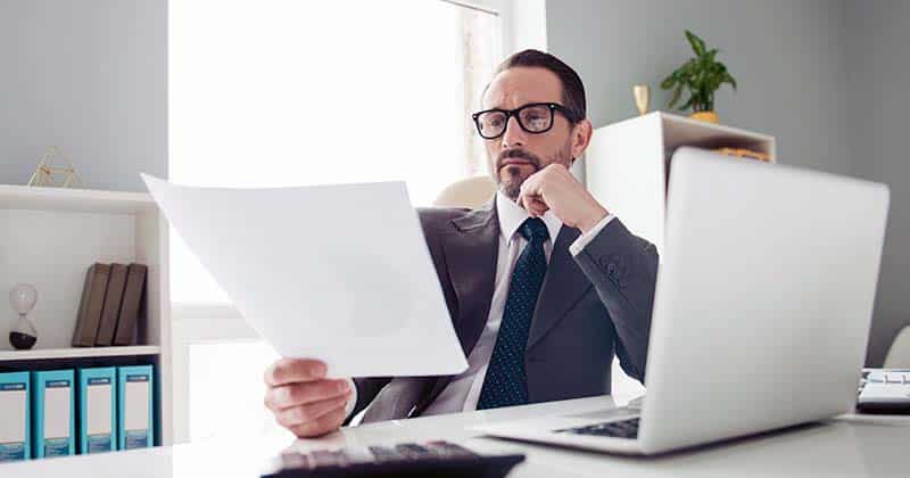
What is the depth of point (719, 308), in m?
0.64
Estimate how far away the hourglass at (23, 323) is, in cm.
228.3
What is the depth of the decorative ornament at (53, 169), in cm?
245.5
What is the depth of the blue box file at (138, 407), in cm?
225.8
